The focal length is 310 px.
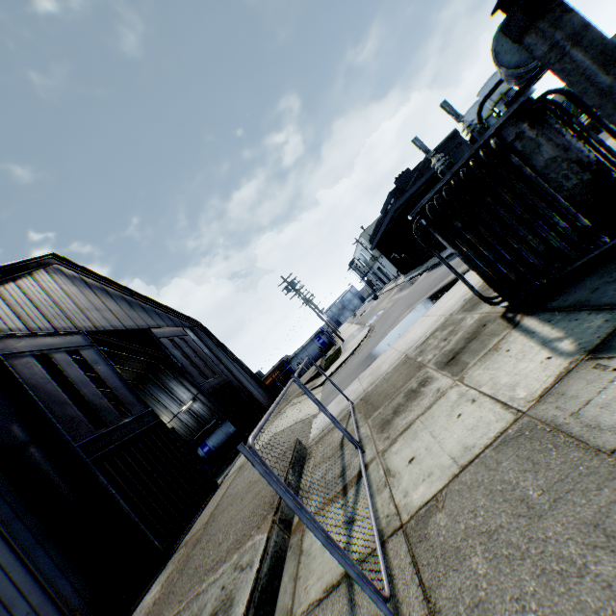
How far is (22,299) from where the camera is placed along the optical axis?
14.5 m

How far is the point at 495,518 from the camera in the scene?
297cm

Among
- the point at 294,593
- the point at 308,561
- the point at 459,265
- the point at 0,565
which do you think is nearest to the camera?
the point at 294,593

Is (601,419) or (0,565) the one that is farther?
(0,565)

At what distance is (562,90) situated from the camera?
5.09 meters

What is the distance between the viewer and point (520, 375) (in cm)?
446

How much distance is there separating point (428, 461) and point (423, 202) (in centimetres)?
478

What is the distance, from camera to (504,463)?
3.41 metres

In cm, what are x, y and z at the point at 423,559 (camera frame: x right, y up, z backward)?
(121, -264, -323)

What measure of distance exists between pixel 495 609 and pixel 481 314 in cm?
643

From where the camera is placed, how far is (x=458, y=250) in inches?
257

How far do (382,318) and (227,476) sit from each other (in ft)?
52.3

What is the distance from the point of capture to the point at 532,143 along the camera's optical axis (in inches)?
203

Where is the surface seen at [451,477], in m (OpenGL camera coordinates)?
(1.81, -2.14, -3.88)

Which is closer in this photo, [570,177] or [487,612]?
[487,612]

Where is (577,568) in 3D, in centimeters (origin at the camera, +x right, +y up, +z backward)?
(191, -184, -218)

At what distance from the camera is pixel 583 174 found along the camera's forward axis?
16.5 feet

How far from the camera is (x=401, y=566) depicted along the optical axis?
3.38 meters

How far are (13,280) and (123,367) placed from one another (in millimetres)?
14846

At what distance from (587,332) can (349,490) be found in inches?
177

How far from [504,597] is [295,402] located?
17528mm

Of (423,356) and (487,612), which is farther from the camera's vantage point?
(423,356)

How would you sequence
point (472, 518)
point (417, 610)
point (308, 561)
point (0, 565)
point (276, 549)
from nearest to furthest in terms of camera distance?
point (417, 610) < point (472, 518) < point (308, 561) < point (276, 549) < point (0, 565)
